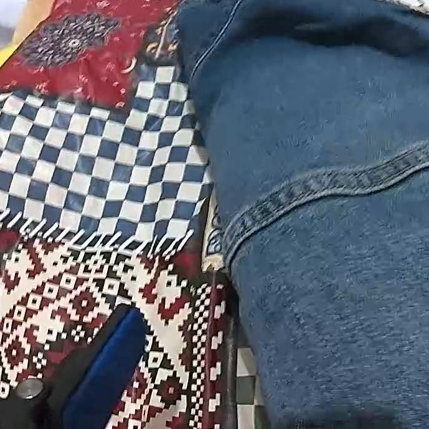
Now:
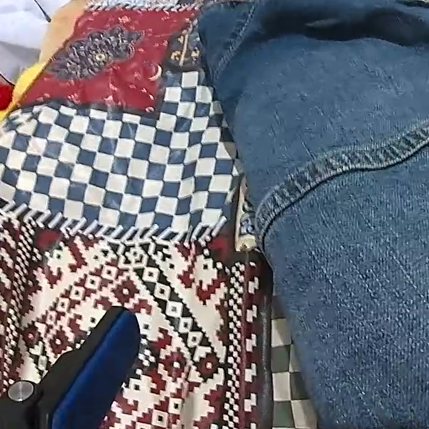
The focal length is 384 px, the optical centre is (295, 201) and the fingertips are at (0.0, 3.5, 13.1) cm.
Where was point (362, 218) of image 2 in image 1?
[340, 250]
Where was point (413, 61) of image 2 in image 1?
[405, 76]
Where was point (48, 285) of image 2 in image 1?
[5, 290]
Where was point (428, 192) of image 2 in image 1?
[414, 225]
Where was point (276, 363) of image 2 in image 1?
[240, 394]
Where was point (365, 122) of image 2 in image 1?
[350, 140]
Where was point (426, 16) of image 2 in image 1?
[422, 28]
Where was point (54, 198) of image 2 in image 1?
[14, 196]
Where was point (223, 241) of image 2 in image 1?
[189, 257]
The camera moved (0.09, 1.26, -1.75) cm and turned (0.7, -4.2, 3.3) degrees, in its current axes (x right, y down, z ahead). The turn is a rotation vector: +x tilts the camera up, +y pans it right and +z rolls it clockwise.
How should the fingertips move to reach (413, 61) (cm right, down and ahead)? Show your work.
Match in image 1: (405, 76)
Lens distortion: too large to triangulate
Estimated depth ≈ 20.6 cm
Right of the camera ≈ 6.8 cm
Down from the camera ≈ -8.1 cm
Offset = (right, down, depth) - fingertips = (6.8, -8.1, 20.6) - (0.0, 3.5, 13.1) = (6.8, -11.6, 7.5) cm
Between the fingers? no
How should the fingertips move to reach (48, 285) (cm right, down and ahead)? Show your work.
Match in image 1: (5, 290)
Lens distortion: too large to triangulate
Estimated depth ≈ 22.5 cm
Right of the camera ≈ -17.5 cm
Down from the camera ≈ 5.9 cm
Offset = (right, down, depth) - fingertips = (-17.5, 5.9, 22.5) - (0.0, 3.5, 13.1) = (-17.5, 2.4, 9.4) cm
Between the fingers? no
